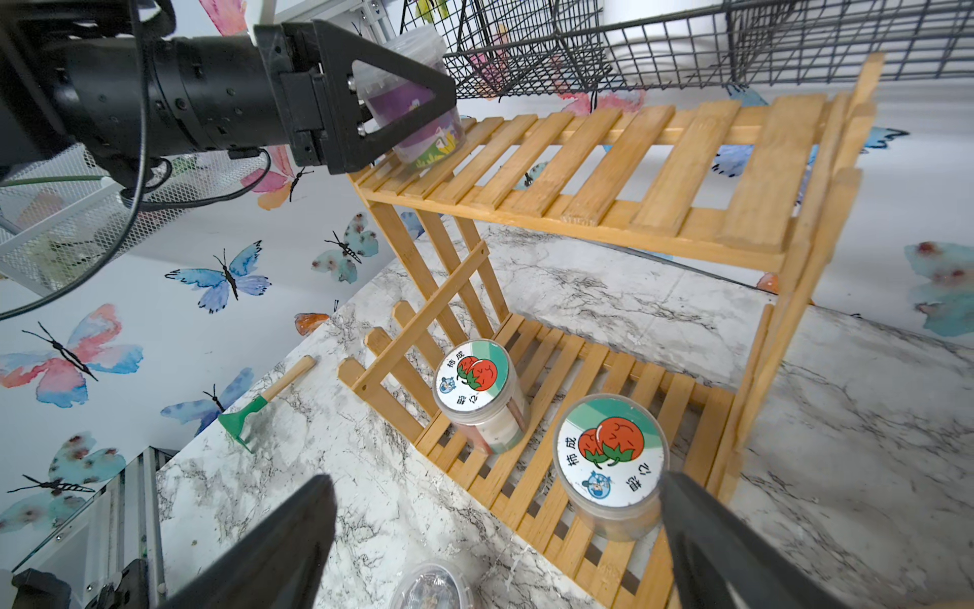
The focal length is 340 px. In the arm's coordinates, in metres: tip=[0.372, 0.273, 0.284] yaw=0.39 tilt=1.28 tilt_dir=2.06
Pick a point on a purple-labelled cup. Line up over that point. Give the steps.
Purple-labelled cup: at (444, 138)
Going straight down, the gripper lands: below the image
Offset right in the image ≈ -0.029 m
Offset up in the image ≈ 0.212 m
Image right, in the arm's axes = (cos(yaw), sin(yaw)) = (cos(0.39), sin(0.39)) = (0.925, 0.380)
Image up, in the arm's axes = (-sin(yaw), cos(yaw)) = (-0.380, 0.925)
Move = offset right × image right + offset up × image up = -0.029 × (0.925, 0.380) + 0.212 × (-0.380, 0.925) = (-0.107, 0.185) m
New position = tip + move = (0.372, 0.273) + (-0.107, 0.185) = (0.265, 0.458) m
Length of the move = √((-0.107)² + 0.185²) = 0.214 m
Lined up before the move (within 0.02 m)? 0.214 ≥ 0.02, so no
